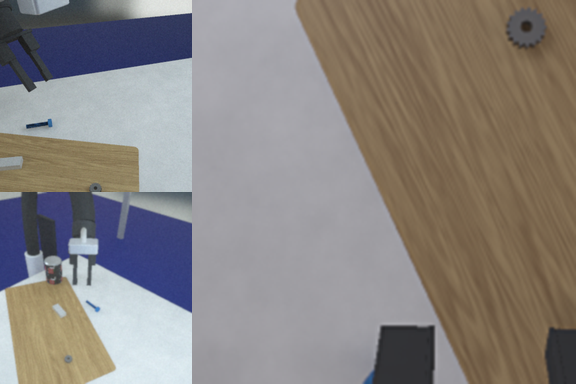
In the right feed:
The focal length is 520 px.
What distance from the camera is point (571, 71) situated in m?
0.304

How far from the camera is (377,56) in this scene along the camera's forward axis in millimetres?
325

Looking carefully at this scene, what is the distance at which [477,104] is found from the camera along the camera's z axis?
31.4cm

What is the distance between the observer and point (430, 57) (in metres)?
0.320

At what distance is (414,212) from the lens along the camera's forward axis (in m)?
0.322

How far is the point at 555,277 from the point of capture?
0.307 metres

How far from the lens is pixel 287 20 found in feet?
1.107

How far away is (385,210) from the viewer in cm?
32.7

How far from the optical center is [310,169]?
335mm
